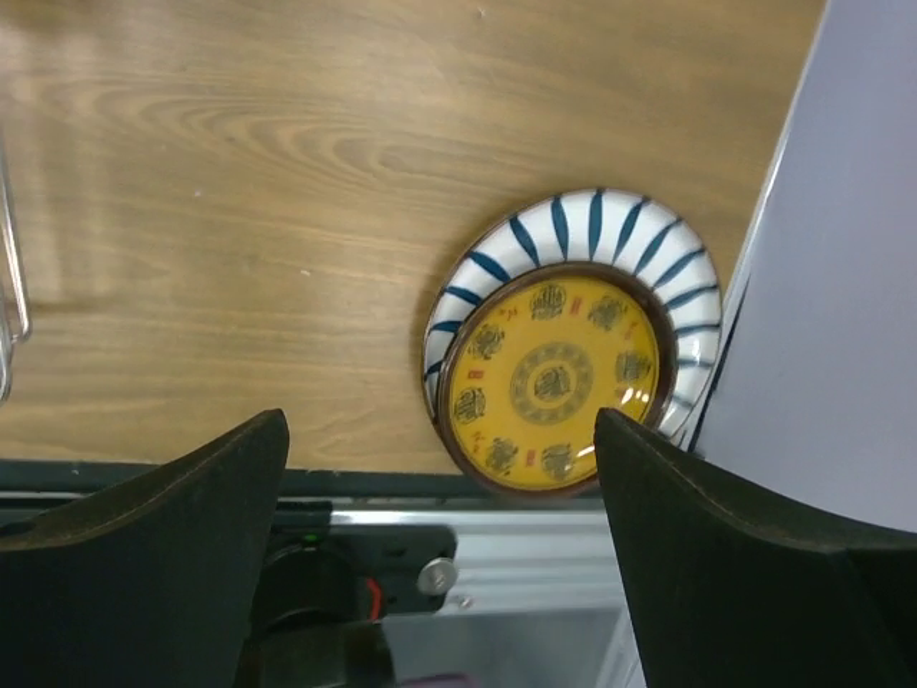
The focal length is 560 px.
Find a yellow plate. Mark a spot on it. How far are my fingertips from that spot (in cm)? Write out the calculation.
Where the fingertips would meet: at (439, 421), depth: about 14.9 cm
Yellow plate: at (568, 343), depth: about 33.9 cm
Ahead = object depth - fingertip depth = 33.9 - 14.9 = 19.0 cm
Right of the fingertips: about 7.0 cm
Down from the fingertips: about -2.2 cm
Distance = sqrt(ahead^2 + right^2 + down^2) = sqrt(19.0^2 + 7.0^2 + (-2.2)^2) = 20.4 cm
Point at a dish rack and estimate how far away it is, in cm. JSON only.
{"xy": [15, 294], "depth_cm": 26.9}
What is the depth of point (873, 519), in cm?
33.5
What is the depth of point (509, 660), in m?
0.457
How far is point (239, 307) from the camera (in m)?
0.300
